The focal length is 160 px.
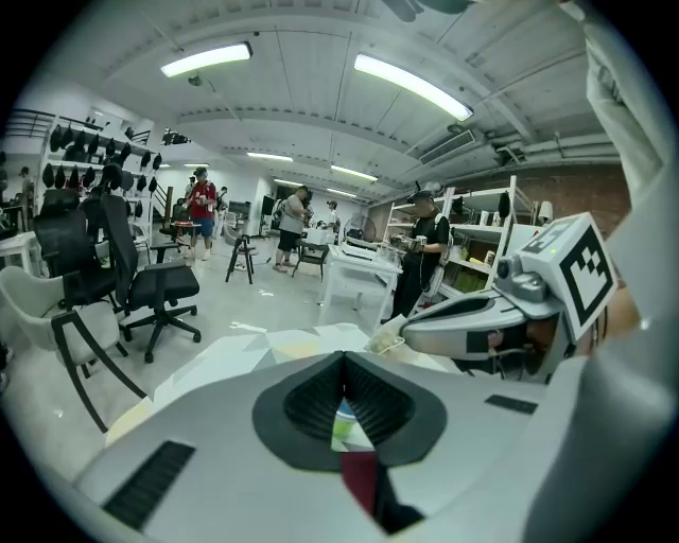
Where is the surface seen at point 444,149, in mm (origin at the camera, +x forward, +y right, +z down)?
(1820, 1597, -1881)

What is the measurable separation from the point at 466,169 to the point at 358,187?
316.2 cm

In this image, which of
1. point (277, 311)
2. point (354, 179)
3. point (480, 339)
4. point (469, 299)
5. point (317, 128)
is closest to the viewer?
point (480, 339)

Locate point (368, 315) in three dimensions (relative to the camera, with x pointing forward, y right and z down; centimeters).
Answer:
(209.7, 39.8, 58.7)

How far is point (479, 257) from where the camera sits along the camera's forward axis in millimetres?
1869

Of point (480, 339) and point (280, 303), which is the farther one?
point (280, 303)

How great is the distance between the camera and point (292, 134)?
2749mm

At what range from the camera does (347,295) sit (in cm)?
258.7

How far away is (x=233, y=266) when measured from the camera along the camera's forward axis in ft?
7.581

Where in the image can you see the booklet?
(358,477)

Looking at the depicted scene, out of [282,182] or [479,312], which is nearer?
[479,312]

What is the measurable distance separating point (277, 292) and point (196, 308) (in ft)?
3.459

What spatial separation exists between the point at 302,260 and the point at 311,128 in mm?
2624

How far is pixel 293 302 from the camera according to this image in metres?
1.955

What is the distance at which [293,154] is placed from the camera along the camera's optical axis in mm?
3819

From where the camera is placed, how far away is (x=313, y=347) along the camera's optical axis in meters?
0.326

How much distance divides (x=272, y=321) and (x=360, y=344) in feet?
4.483

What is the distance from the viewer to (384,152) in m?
2.834

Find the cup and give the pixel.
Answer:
(343, 424)
